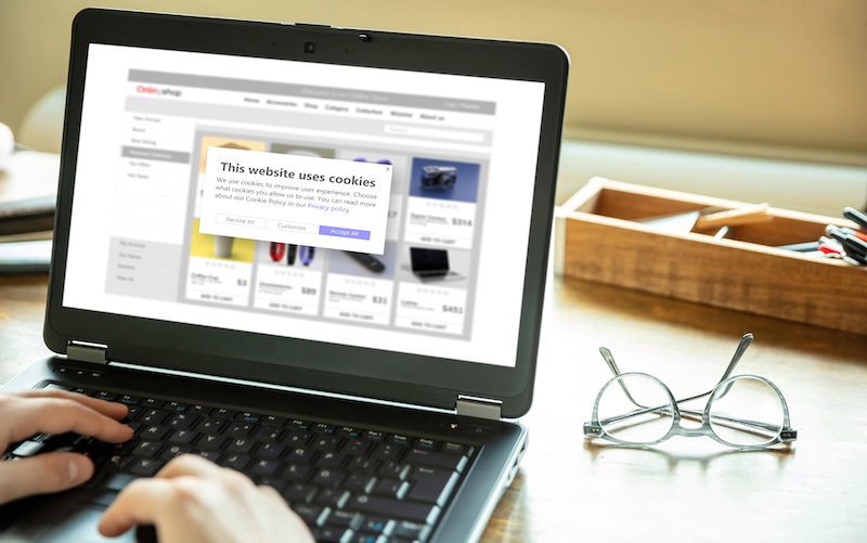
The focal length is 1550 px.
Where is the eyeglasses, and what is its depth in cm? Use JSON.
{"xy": [664, 415], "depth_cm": 99.5}
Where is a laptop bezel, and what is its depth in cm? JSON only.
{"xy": [300, 351], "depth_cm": 96.6}
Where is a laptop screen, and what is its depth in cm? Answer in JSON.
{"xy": [303, 201], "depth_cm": 96.5}
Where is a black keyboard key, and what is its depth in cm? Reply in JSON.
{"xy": [393, 508], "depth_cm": 83.9}
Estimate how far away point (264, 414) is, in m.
0.935
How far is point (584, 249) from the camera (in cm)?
121.5
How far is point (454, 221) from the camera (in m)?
0.948
